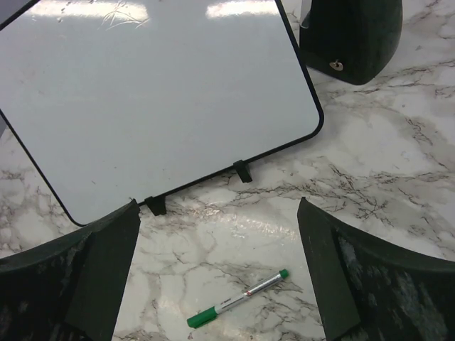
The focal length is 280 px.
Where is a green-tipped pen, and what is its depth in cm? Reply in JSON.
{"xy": [238, 298], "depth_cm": 33.7}
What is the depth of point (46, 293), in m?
0.073
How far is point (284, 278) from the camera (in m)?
0.327
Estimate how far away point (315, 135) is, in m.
0.340
